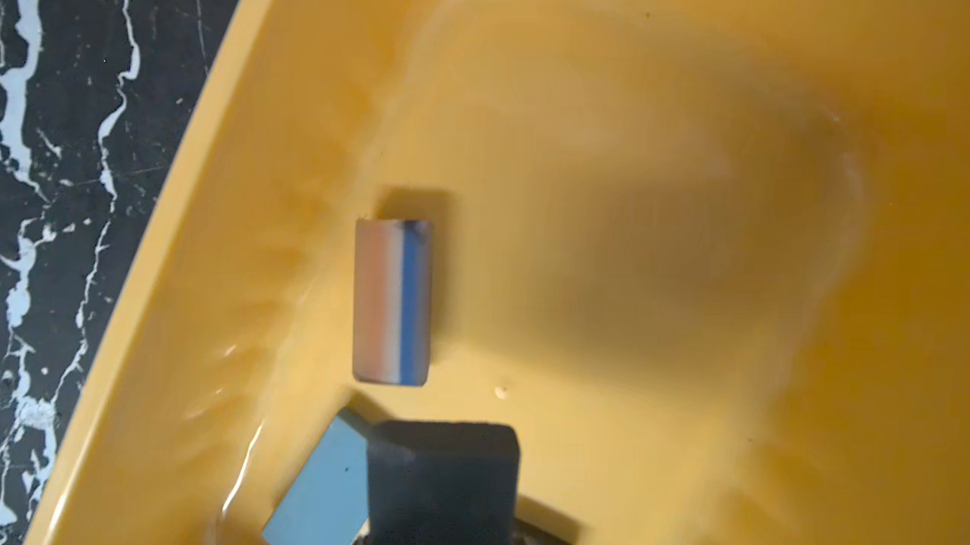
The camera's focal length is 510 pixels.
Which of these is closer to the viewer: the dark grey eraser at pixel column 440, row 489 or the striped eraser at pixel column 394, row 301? dark grey eraser
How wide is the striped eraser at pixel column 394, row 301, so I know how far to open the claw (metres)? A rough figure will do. 0.02
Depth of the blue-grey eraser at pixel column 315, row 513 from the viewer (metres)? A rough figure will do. 0.15
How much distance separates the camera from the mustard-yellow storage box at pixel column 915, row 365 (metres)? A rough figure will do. 0.12
